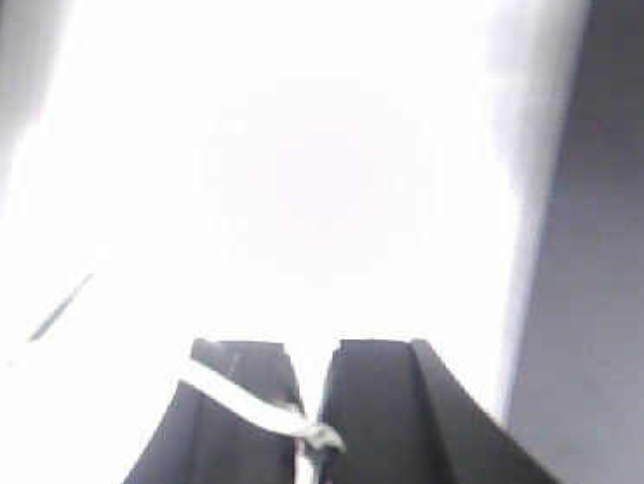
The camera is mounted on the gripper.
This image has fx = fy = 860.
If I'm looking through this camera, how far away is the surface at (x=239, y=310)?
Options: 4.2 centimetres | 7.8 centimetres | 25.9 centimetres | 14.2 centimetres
25.9 centimetres
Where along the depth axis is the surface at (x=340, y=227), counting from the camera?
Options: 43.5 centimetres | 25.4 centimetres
25.4 centimetres
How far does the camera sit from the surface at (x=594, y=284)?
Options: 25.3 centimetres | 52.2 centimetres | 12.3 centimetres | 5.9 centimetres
25.3 centimetres
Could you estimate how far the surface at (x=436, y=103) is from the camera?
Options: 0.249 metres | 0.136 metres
0.249 metres
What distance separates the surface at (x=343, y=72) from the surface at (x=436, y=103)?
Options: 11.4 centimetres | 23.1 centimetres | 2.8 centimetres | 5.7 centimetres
2.8 centimetres
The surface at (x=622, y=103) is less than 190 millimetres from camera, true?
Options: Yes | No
No
